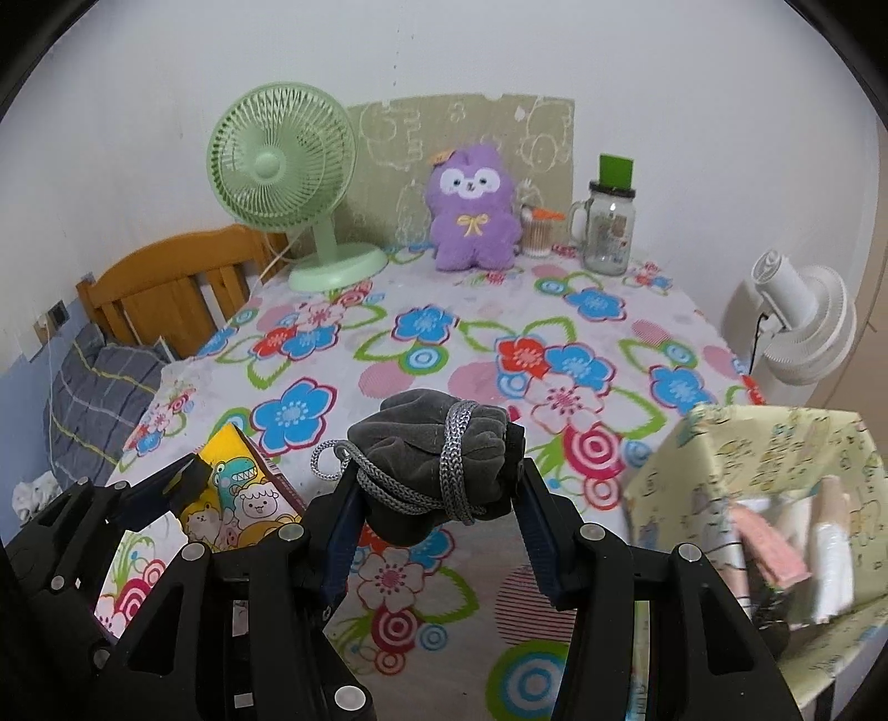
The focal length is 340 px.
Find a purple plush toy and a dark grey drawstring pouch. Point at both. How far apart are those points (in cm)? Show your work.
Purple plush toy: at (476, 229), depth ≈ 45.4 cm
Dark grey drawstring pouch: at (436, 456), depth ≈ 10.4 cm
Gap in the image plane ≈ 24.5 cm
Depth gap = 45.4 - 10.4 = 35.0 cm
Total distance = sqrt(gap in the image plane^2 + depth gap^2) = sqrt(24.5^2 + 35.0^2) = 42.7 cm
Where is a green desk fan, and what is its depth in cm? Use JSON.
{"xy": [282, 151], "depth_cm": 30.9}
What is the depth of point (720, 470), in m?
0.103
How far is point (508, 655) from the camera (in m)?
0.137
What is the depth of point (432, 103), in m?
0.432
